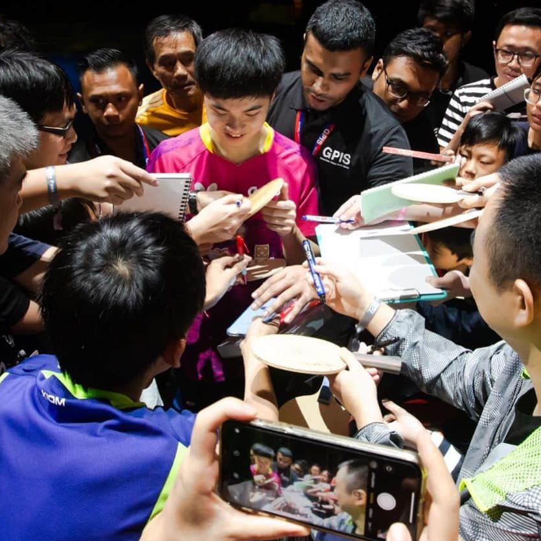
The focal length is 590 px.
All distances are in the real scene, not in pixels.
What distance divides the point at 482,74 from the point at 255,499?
3.55 meters

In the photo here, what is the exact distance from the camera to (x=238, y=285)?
84.8 inches

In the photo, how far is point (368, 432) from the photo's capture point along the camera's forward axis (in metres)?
1.24

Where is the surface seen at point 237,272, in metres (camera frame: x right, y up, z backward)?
(-0.10, -0.01, -1.84)

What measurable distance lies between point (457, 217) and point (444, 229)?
0.45 metres

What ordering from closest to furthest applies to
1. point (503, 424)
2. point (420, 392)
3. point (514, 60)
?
point (503, 424), point (420, 392), point (514, 60)

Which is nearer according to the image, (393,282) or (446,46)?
(393,282)

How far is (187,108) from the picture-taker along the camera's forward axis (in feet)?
10.6

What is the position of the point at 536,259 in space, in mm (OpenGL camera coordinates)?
(455, 18, -1029)

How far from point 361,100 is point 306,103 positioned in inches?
9.1

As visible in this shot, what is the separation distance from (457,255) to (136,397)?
1.42 m

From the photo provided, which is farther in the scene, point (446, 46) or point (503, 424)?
point (446, 46)

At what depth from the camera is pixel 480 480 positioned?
96 centimetres

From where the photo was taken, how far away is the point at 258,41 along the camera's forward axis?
211 centimetres

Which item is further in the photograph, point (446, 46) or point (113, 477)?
point (446, 46)

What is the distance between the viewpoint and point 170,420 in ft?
3.64

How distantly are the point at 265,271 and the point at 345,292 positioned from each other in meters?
0.52

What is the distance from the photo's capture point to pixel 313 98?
2478 mm

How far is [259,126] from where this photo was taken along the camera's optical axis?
210cm

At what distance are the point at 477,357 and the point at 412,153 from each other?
1013mm

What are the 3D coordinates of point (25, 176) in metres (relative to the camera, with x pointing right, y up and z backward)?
(-0.67, 0.26, -1.60)

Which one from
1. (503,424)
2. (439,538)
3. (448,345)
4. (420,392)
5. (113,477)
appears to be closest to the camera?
(439,538)

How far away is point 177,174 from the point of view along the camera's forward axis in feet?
6.02
